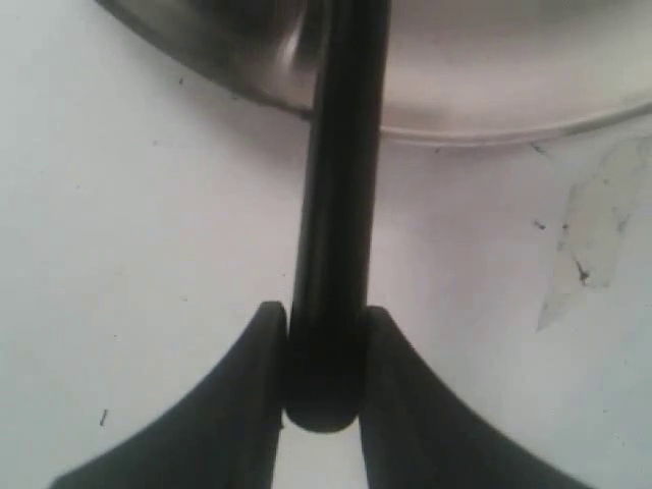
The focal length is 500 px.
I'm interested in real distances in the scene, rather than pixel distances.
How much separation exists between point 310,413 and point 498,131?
9.0cm

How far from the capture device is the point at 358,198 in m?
0.113

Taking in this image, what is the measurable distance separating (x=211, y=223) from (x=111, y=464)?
0.301ft

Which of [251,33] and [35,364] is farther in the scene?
[35,364]

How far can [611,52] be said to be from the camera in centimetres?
13.6

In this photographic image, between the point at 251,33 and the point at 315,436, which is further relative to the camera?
the point at 315,436

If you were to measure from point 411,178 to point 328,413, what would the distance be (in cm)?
7.0

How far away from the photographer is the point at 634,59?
137 mm

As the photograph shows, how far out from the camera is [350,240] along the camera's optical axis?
0.112 meters

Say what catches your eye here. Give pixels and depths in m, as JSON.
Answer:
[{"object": "knife", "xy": [336, 204], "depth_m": 0.113}]

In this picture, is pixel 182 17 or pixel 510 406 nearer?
pixel 182 17

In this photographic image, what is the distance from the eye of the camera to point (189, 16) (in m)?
0.128

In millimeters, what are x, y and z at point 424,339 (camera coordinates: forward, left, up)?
(162, -32, -38)

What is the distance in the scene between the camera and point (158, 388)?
0.163m

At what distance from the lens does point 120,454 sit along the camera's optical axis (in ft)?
0.209

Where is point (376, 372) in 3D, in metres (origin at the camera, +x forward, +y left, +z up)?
(0.096, -0.010, -0.029)

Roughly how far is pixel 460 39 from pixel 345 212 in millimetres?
60

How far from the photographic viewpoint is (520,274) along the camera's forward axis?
157 mm
